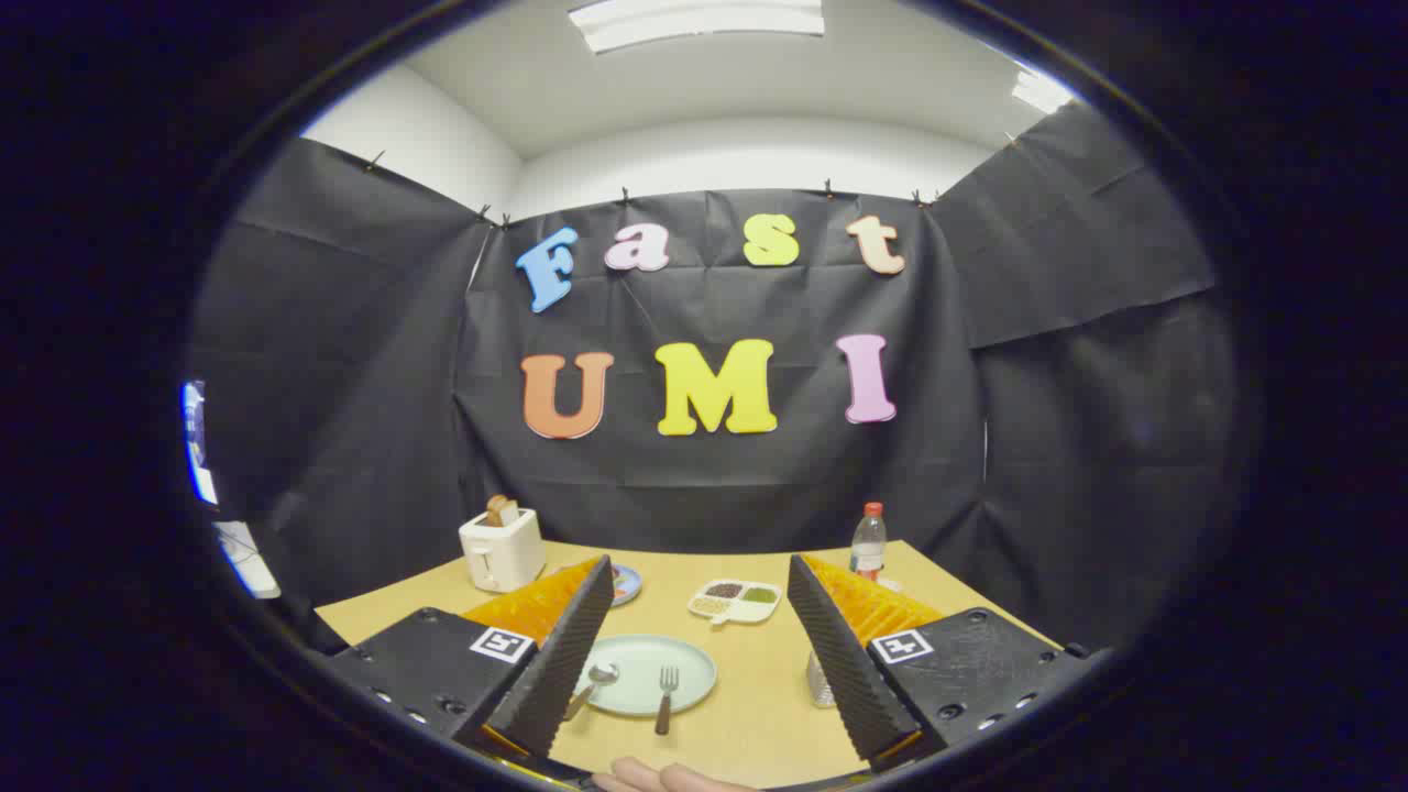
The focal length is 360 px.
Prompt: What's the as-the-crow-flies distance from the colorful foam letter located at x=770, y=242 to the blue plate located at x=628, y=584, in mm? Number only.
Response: 1233

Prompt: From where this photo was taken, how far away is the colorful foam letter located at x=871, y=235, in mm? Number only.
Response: 1071

